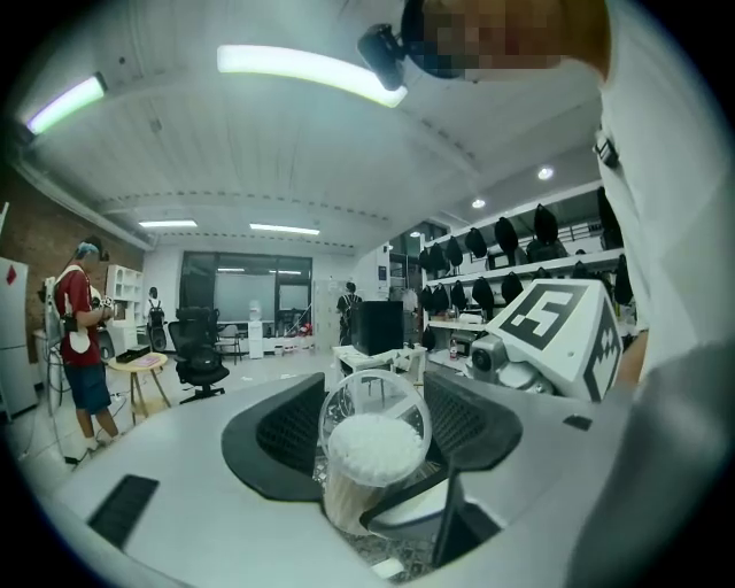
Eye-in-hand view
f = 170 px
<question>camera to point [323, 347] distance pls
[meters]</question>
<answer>About 4.07 m.</answer>
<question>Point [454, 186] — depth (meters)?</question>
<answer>I'd say 2.13 m.</answer>
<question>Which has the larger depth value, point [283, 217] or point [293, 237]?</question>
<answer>It's point [293, 237].</answer>
